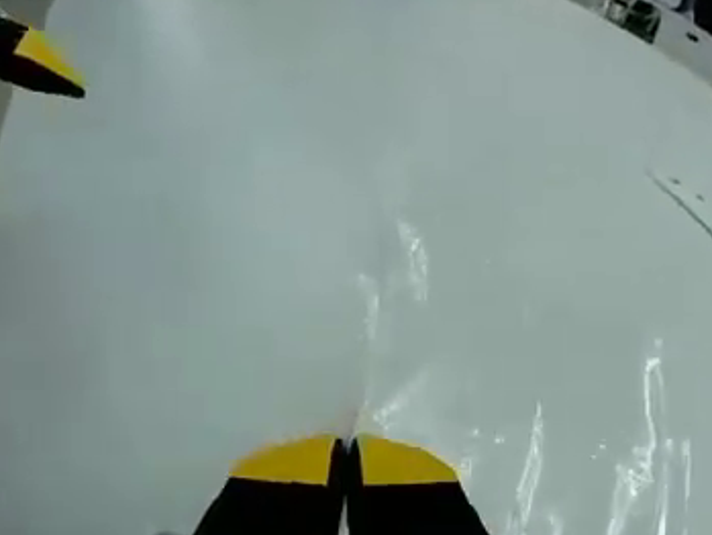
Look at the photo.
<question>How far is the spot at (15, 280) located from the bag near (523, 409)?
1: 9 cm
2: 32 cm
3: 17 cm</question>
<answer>2</answer>
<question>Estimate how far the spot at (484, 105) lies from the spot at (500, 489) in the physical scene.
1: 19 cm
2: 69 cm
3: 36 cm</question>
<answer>3</answer>
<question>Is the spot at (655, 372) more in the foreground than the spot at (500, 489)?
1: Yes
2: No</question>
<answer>2</answer>
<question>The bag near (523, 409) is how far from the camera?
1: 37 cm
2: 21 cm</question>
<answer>2</answer>
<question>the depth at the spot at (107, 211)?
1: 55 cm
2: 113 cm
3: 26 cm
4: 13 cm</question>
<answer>3</answer>
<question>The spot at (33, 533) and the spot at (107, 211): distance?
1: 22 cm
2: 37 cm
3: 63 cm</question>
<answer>1</answer>
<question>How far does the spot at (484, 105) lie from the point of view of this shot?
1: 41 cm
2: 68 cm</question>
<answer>1</answer>
